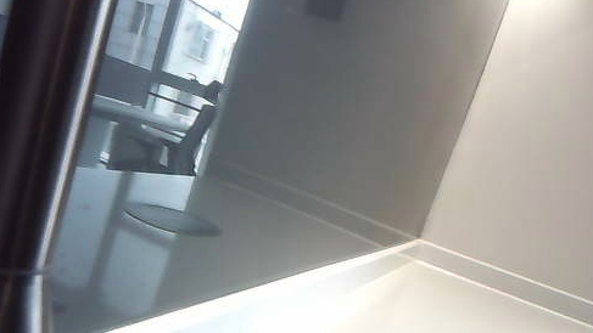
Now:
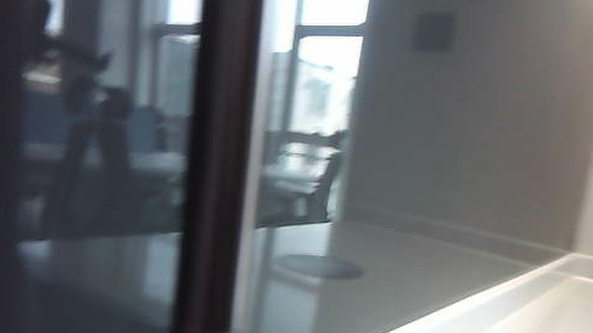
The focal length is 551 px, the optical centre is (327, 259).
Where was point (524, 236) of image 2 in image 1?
[379, 217]
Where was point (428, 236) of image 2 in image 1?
[287, 202]
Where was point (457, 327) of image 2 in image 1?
[303, 295]
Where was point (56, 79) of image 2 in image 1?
out of view
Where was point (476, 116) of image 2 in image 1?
[351, 91]
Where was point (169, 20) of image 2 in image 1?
out of view
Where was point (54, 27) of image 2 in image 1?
out of view
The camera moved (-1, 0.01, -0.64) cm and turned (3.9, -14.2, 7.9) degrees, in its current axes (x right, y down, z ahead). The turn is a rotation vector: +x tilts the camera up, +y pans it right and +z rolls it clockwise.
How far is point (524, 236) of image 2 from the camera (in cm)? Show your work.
Same point in image 1: (379, 217)
Lens distortion: small
Without the rotation = (379, 217) rotated by (-3.9, 14.2, -7.9) degrees = (518, 237)
Disparity in x = 518 - 524 = -6 px, too small to triangulate
Estimated depth ≈ 86.4 cm
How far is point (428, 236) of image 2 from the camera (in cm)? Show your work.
Same point in image 1: (287, 202)
Lens distortion: small
Without the rotation = (287, 202) rotated by (-3.9, 14.2, -7.9) degrees = (419, 236)
Disparity in x = 419 - 428 = -9 px, too small to triangulate
Estimated depth ≈ 57.2 cm
